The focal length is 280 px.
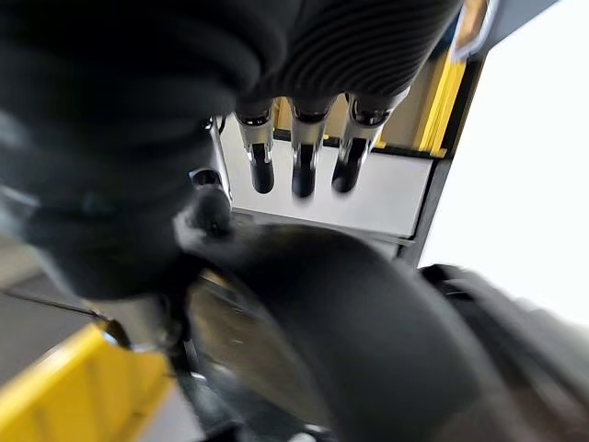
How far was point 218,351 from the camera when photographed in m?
0.081

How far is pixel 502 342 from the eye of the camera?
11.9 cm

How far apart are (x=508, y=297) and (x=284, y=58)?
0.166 metres

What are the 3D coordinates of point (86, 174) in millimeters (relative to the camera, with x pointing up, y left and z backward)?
(10, 37, -52)

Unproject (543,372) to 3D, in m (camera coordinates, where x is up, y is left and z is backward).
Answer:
(-0.052, -0.095, -0.101)

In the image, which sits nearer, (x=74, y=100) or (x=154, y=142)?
(x=74, y=100)

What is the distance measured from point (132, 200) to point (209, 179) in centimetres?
3.0

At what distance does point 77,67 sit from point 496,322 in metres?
0.170

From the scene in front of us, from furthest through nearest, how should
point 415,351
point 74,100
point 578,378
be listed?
point 578,378, point 415,351, point 74,100

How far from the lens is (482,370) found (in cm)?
6.4

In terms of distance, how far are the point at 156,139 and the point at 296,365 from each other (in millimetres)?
57

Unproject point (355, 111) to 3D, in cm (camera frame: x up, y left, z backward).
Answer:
(5.3, -3.1, -12.3)

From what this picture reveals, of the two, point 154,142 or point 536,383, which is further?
point 536,383

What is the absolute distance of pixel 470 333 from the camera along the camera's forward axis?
5.05 inches

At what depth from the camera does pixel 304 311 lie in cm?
6.2

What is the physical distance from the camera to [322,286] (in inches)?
2.62

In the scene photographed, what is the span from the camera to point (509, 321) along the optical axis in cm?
13.0

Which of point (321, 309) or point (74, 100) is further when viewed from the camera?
point (321, 309)

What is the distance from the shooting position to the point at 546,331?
4.72 inches

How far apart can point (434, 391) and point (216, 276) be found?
0.172ft

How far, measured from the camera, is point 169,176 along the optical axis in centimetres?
6.9

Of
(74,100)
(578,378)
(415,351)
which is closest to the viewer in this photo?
(74,100)
